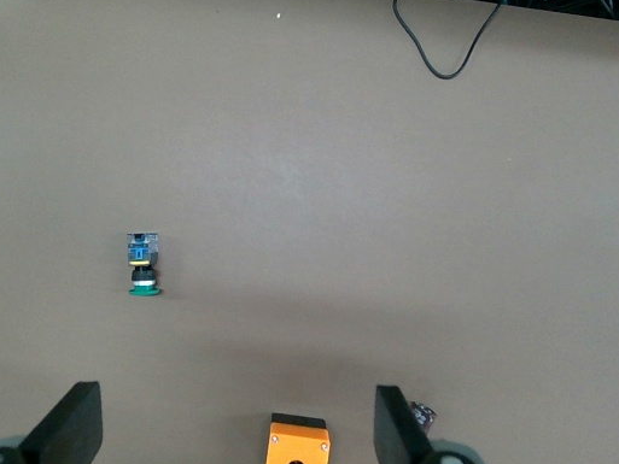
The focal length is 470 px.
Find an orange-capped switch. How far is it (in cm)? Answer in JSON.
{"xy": [298, 442], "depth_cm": 55.3}
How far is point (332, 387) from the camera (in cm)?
61.2
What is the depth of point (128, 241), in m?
0.58
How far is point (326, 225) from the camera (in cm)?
60.9
